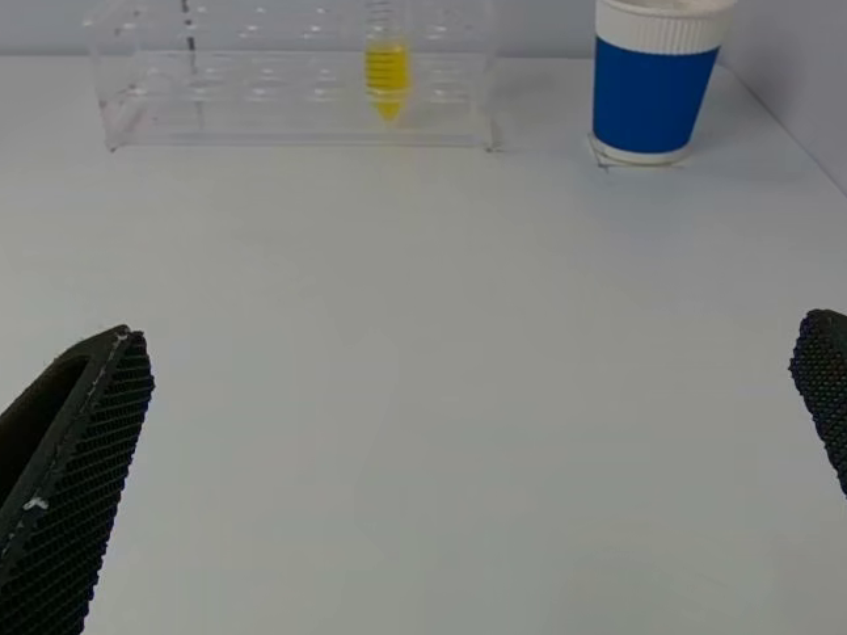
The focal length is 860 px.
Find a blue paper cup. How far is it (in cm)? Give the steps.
Location: (665, 13)
Edge pixels: (594, 68), (709, 72)
Apparent size = √((709 - 594)² + (72 - 68)²) = 115 px
Actual size ≈ 6.2 cm
Depth = focal length × actual size / apparent size = 860 × 6.2 / 115 = 46.4 cm
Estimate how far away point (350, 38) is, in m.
0.66
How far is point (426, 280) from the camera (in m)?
0.40
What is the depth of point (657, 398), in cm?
33.6
